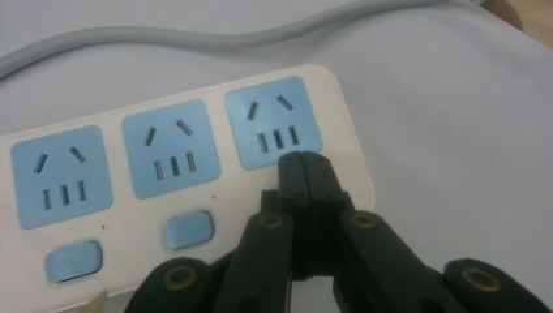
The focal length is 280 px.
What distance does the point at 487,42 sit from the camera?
0.542 ft

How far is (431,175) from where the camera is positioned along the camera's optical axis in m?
0.147

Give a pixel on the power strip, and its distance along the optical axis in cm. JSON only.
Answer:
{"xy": [188, 189], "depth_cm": 10.9}

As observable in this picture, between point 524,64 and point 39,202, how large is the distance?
0.822ft

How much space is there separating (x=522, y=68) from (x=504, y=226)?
93 millimetres

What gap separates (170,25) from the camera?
15.5 centimetres

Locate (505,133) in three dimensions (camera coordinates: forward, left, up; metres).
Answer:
(0.154, -0.126, 0.012)

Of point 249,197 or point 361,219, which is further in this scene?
point 249,197

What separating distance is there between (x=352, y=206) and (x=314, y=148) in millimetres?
40

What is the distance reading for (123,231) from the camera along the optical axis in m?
0.105

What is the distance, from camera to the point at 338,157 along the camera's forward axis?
115 millimetres

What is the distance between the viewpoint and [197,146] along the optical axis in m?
0.112

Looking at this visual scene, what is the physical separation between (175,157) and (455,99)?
0.492 ft

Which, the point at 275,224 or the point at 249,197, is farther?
the point at 249,197

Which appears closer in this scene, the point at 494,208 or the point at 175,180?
the point at 175,180

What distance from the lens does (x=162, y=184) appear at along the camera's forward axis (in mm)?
109

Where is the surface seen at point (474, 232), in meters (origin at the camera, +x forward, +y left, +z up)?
(0.142, -0.100, -0.039)

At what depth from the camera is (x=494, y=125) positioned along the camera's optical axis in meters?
0.155
